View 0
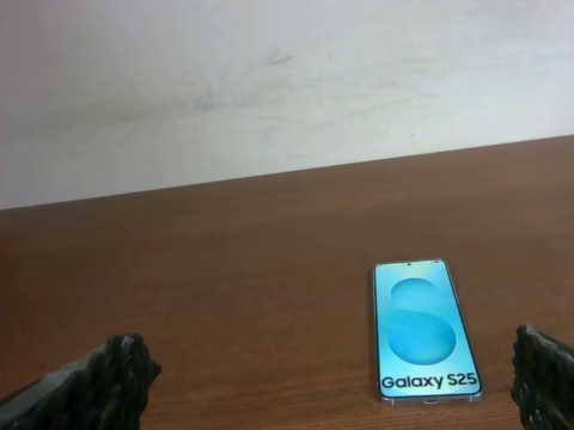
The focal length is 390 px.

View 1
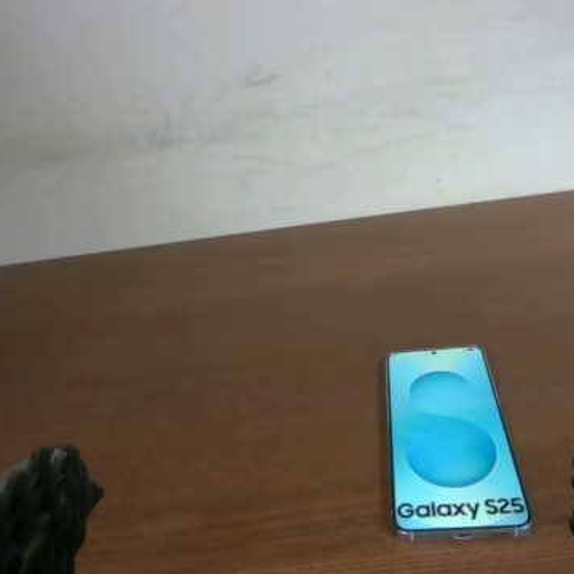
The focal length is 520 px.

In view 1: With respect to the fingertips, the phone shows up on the right side of the frame.
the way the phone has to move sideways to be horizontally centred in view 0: left.
